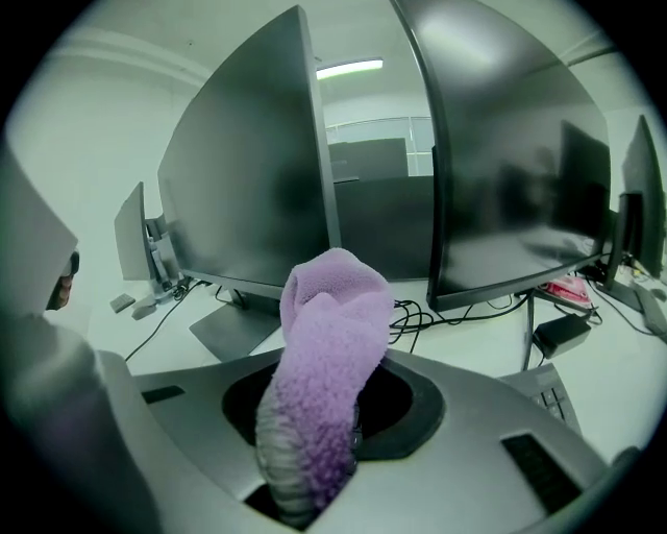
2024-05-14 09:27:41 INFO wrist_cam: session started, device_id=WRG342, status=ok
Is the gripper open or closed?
Closed on the cloth, it seems
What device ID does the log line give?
The device ID in the log line is WRG342.
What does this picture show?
A fisheye view from a gripper shows a fluffy purple cloth in front of a white desk with several dark monitors, cables and other items.
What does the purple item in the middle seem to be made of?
Soft, fluffy fabric
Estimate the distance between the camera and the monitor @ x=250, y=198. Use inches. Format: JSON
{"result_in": 5.5}
